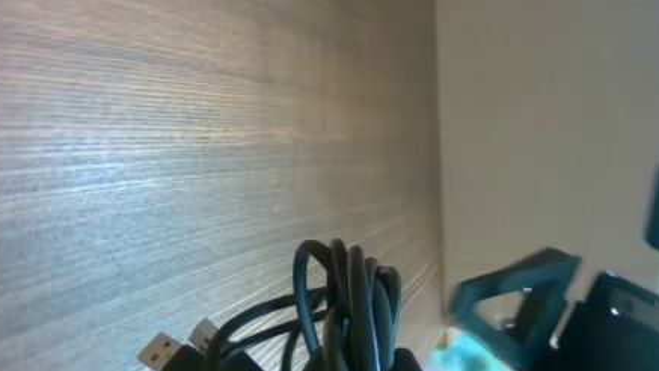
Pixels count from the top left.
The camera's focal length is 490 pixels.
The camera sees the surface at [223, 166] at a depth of 360 millimetres.
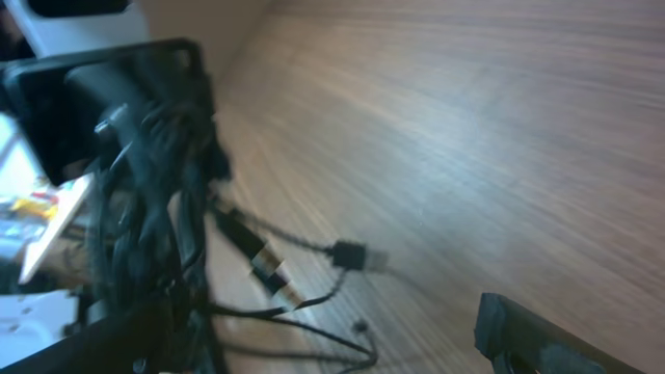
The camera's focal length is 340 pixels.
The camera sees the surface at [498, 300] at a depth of 87 millimetres.
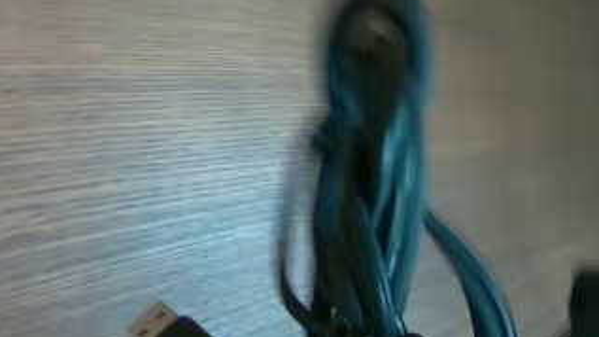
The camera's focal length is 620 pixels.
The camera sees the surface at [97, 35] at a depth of 268 millimetres.
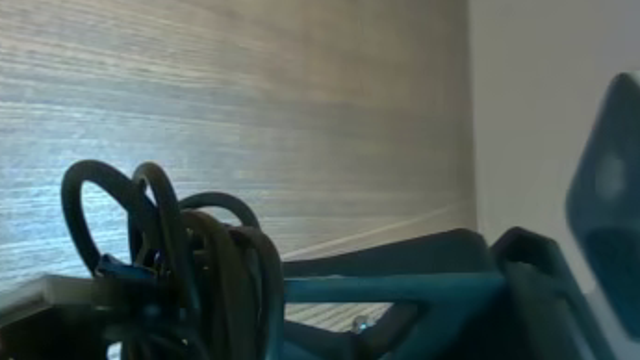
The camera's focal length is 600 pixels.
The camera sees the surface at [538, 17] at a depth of 849 millimetres.
